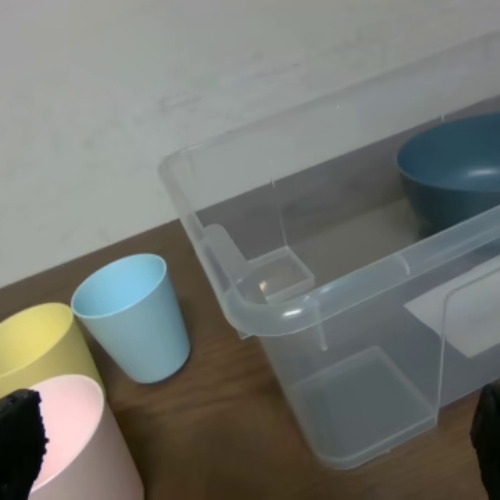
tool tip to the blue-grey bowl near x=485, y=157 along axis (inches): 14.8
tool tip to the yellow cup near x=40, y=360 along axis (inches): 6.3
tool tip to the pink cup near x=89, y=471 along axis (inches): 3.1
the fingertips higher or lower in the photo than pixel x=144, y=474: higher
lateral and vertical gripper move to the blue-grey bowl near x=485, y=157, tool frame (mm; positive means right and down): [237, 42]
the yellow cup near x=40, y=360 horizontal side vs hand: left
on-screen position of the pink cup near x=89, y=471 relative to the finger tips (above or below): below
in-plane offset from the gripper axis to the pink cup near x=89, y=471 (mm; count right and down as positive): [-77, 120]
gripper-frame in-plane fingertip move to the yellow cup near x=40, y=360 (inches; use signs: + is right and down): [-5.3, 4.7]
